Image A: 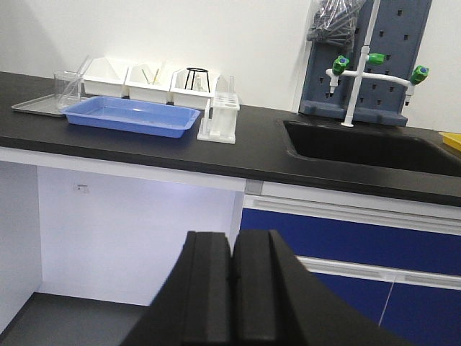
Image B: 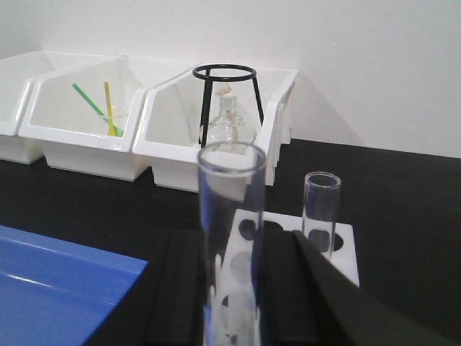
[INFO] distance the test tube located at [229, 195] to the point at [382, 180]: 42cm.
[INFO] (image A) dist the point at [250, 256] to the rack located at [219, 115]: 83cm.
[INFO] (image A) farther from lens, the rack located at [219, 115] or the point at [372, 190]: The rack located at [219, 115].
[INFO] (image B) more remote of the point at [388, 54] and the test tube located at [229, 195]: The point at [388, 54].
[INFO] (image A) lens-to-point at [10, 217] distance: 108cm.
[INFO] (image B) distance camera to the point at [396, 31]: 48cm.
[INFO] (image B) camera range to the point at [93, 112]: 55cm.
